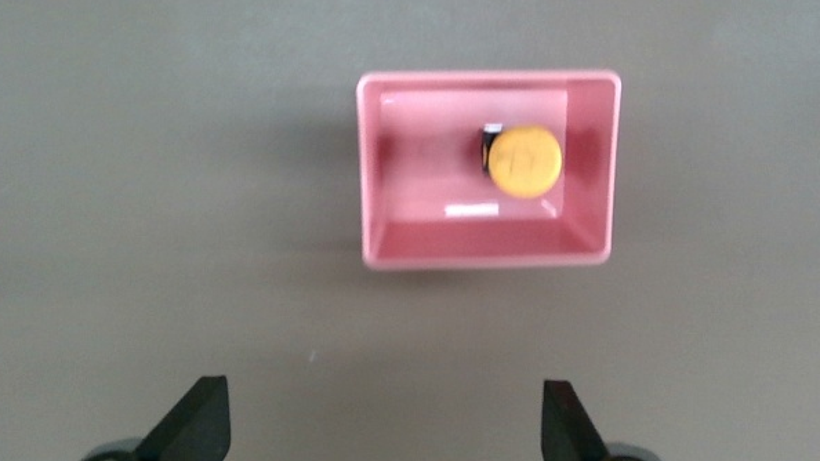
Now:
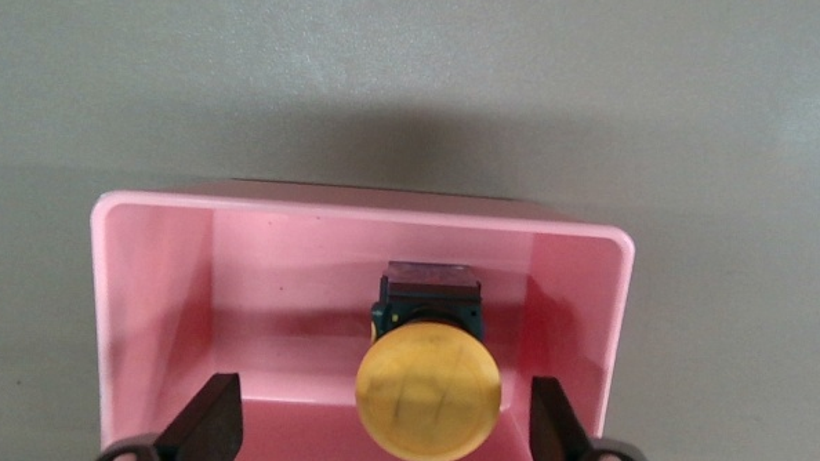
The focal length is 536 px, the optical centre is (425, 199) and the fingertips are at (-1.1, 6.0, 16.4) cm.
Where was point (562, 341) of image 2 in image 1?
[588, 151]
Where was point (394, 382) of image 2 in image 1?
[508, 152]
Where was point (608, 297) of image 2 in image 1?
[610, 114]
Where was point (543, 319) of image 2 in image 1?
[576, 146]
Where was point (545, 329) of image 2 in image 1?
[578, 151]
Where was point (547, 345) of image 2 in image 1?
[580, 160]
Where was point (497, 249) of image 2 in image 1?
[546, 110]
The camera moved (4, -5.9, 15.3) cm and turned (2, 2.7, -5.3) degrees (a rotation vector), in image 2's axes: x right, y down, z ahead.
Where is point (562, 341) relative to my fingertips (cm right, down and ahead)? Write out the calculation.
In image 1: (588, 151)
Lens distortion: small
With the camera's turn undone = (588, 151) rotated by (-2, -2.7, 5.3) degrees = (563, 184)
Shift in y = 184 - 341 = -157 px
Pixels from centre = 184 - 199 = -15 px
Depth = (focal length * move down - pixels from centre * move ahead) / shift = (536 * (-5.9) - (-15) * 15.3) / (-157) = (-3162.4 - (-229.5)) / (-157) = -2932.9 / (-157) = 18.7 cm
Right of the camera = (x - centre x) * depth / focal length = (562 - 425) * 18.7 / 536 = 4.8 cm
Down from the camera = (y - centre y) * depth / focal length = (341 - 199) * 18.7 / 536 = 5.0 cm
From the fingertips = (right, down, depth) - fingertips = (4.8, 5.0, 18.7) - (-1.1, 6.0, 16.4) = (5.9, -1.0, 2.3) cm
Between the fingers? no
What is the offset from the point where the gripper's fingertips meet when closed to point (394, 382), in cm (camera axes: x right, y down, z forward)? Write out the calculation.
In image 1: (508, 152)
Lens distortion: small
With the camera's turn undone = (508, 152) rotated by (-2, -2.7, 5.3) degrees = (485, 178)
Shift in y = 178 - 382 = -204 px
Pixels from centre = 178 - 199 = -21 px
Depth = (focal length * move down - pixels from centre * move ahead) / shift = (536 * (-5.9) - (-21) * 15.3) / (-204) = (-3162.4 - (-321.3)) / (-204) = -2841.1 / (-204) = 13.9 cm
Right of the camera = (x - centre x) * depth / focal length = (394 - 425) * 13.9 / 536 = -0.8 cm
Down from the camera = (y - centre y) * depth / focal length = (382 - 199) * 13.9 / 536 = 4.7 cm
From the fingertips = (right, down, depth) - fingertips = (-0.8, 4.7, 13.9) - (-1.1, 6.0, 16.4) = (0.3, -1.3, -2.5) cm
Between the fingers? maybe
